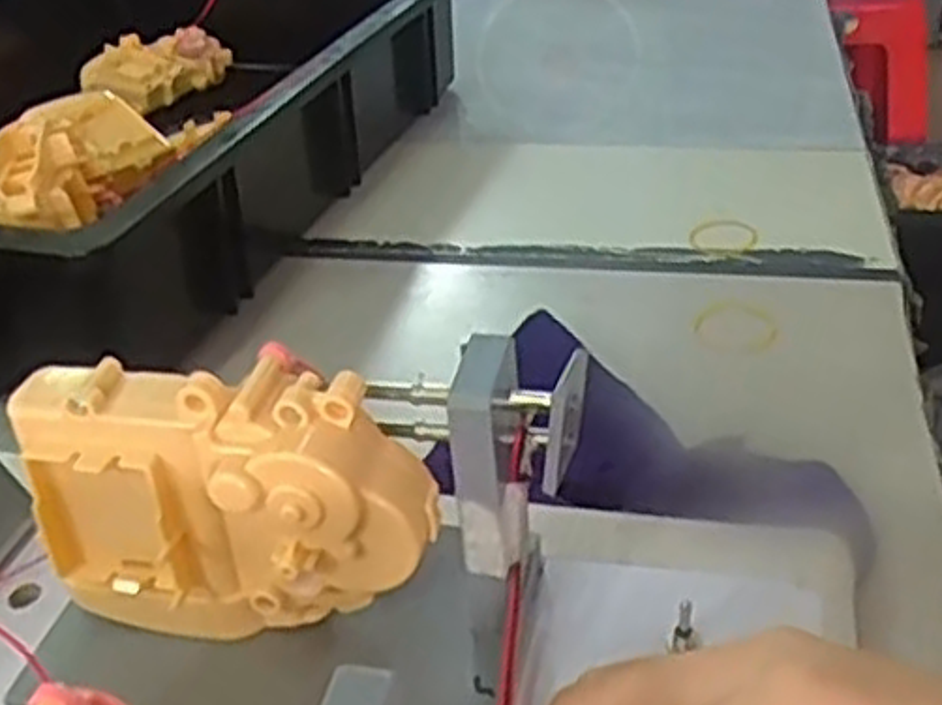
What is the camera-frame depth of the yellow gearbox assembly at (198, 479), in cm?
27.0
